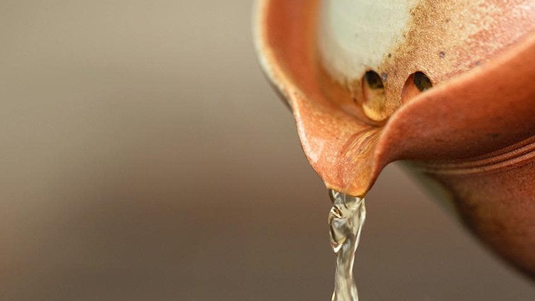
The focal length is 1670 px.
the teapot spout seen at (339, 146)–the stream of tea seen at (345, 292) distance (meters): 0.034
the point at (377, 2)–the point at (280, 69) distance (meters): 0.026
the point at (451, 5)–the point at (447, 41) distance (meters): 0.007
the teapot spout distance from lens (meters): 0.293
